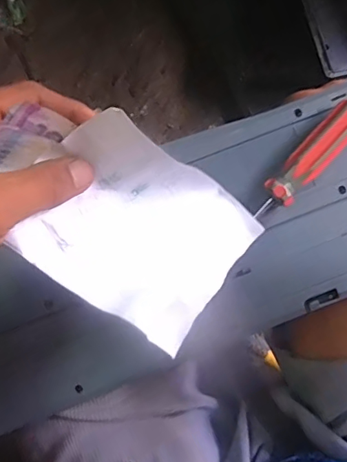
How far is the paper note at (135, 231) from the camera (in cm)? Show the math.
Endpoints: (19, 137), (224, 281)
Actual size: about 13.4 cm
Size in pixels = sqrt((224 - 19)^2 + (281 - 137)^2) = 251 px
Focal length: about 520 px
Depth = focal length * actual size / size in pixels = 520 * 13.4 / 251 = 27.8 cm
